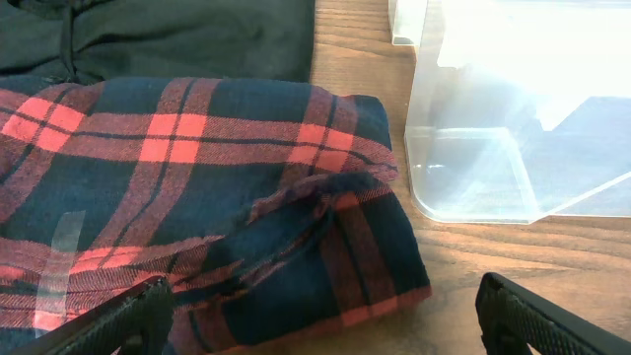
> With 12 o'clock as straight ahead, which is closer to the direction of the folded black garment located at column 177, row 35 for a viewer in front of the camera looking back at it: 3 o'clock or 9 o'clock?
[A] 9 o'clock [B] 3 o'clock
[B] 3 o'clock
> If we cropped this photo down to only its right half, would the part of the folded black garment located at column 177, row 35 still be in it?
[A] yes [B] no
[B] no
